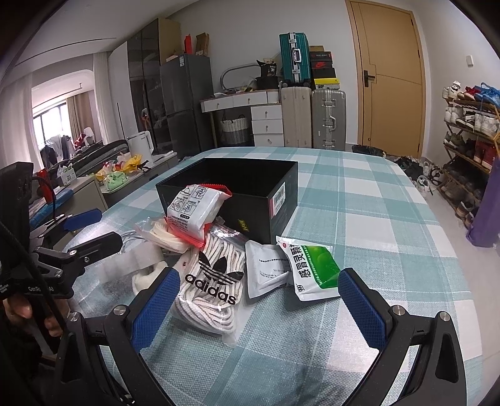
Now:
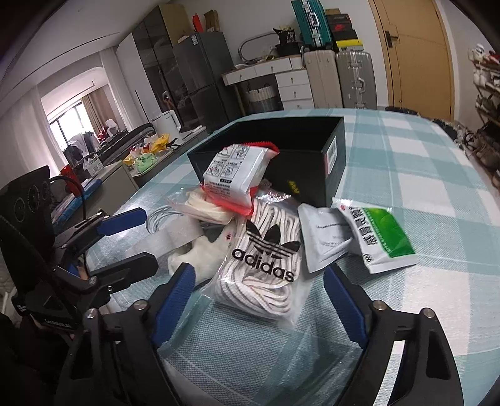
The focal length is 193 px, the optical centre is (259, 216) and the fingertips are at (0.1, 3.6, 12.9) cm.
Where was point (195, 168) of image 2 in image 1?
[161, 198]
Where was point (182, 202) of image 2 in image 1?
[148, 230]
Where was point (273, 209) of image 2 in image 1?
[223, 243]
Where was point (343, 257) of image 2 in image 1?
[282, 287]
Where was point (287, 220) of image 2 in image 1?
[234, 253]
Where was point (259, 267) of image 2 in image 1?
[206, 290]
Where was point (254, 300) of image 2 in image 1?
[201, 316]
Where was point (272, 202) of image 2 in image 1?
[223, 237]
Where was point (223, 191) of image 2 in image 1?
[182, 225]
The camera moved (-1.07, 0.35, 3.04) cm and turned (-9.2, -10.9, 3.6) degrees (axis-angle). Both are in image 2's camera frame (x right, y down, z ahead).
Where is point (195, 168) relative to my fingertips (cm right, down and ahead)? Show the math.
In image 1: (161, 198)
Lens distortion: small
With the camera's turn undone = (161, 198) rotated by (9.2, 10.9, -3.6) degrees = (200, 173)
Parallax in x = 200 - 195 = 5 px, too small to triangulate
Estimated depth ≈ 24.2 cm
Right of the camera ≈ -8.6 cm
Down from the camera ≈ -6.5 cm
Offset = (right, down, depth) - fingertips = (-8.6, -6.5, 24.2) - (0.1, 3.6, 12.9) = (-8.7, -10.1, 11.3) cm
Between the fingers? no
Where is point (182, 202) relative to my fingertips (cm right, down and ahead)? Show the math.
In image 1: (148, 230)
Lens distortion: too large to triangulate
Estimated depth ≈ 16.7 cm
Right of the camera ≈ -7.0 cm
Down from the camera ≈ -1.3 cm
Offset = (right, down, depth) - fingertips = (-7.0, -1.3, 16.7) - (0.1, 3.6, 12.9) = (-7.1, -4.9, 3.8) cm
Between the fingers? no
